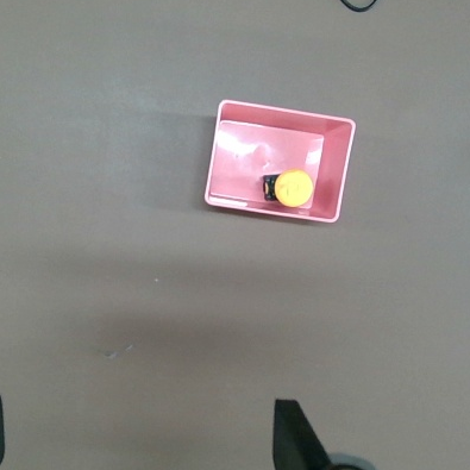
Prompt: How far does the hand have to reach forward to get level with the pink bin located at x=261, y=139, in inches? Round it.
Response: 16 in

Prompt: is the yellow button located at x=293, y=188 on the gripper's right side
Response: Yes

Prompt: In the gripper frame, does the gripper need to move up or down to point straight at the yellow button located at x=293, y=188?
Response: Up

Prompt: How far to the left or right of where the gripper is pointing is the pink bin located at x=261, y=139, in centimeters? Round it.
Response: 12 cm to the right

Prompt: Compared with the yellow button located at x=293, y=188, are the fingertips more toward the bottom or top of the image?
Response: Bottom

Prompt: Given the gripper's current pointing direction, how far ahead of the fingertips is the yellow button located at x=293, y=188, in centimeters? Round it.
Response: 32 cm

